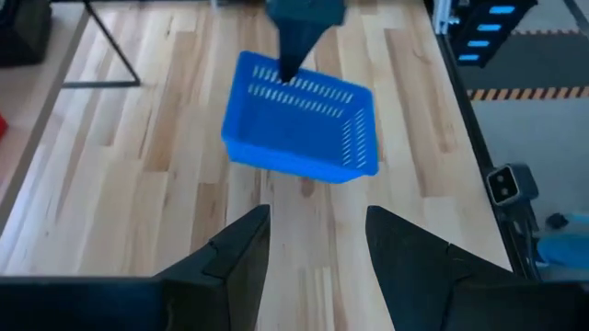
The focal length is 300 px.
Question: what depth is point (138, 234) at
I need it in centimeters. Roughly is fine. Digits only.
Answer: 39

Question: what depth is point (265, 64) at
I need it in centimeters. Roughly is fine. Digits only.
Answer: 32

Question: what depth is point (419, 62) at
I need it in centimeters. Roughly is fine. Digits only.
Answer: 53

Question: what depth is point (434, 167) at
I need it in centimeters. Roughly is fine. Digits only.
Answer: 44

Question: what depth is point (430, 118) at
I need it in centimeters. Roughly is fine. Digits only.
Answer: 48

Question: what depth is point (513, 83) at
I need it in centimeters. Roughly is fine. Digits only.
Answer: 163

